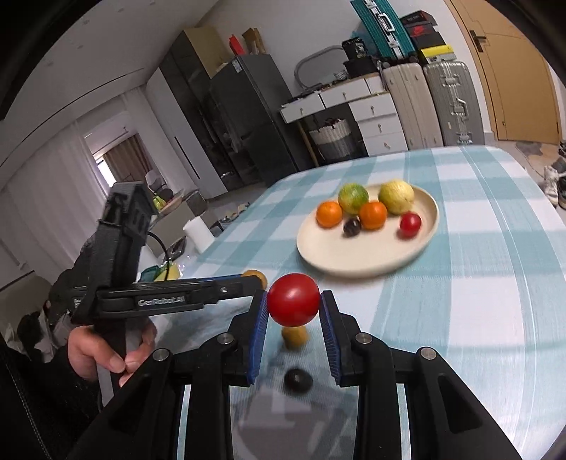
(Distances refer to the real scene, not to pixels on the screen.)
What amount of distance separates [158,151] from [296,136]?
237.8 centimetres

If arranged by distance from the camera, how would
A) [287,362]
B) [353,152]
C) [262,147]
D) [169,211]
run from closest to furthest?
[287,362]
[169,211]
[353,152]
[262,147]

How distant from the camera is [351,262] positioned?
0.857 feet

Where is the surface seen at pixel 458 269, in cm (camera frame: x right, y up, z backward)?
(17.6, -2.6, -18.2)

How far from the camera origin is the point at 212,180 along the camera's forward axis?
306.2cm

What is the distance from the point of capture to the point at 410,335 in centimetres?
16.1

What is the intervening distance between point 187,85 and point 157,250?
2.435 metres

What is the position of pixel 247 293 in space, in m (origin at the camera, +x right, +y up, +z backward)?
(-0.039, -0.041, -0.179)

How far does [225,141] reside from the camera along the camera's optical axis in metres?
2.455

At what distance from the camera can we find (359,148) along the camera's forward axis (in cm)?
184.2

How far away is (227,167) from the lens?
2.759 metres

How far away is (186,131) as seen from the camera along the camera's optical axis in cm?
260.1

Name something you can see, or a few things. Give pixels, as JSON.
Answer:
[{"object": "plate", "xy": [354, 262]}]

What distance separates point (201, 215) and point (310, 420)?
6.021 feet

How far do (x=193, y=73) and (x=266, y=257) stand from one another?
2933 millimetres

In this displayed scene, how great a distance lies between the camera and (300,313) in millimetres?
114

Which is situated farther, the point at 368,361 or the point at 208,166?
the point at 208,166

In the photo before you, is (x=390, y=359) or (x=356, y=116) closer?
(x=390, y=359)
